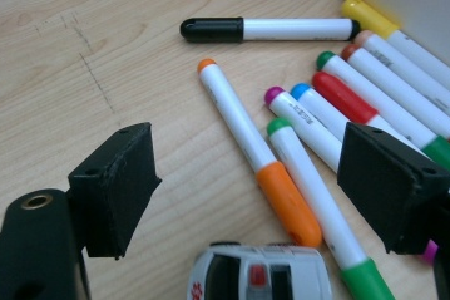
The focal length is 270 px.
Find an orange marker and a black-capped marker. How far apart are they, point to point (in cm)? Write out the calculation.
Orange marker: pixel (281, 191), depth ≈ 14.5 cm
Black-capped marker: pixel (238, 29), depth ≈ 19.9 cm
Gap in the image plane ≈ 11.3 cm
Depth gap = 19.9 − 14.5 = 5.4 cm
Straight-line distance = √(gap in the image plane² + depth gap²) = √(11.3² + 5.4²) = 12.5 cm
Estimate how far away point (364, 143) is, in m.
0.091
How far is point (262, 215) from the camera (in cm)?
15.3
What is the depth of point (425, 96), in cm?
17.5
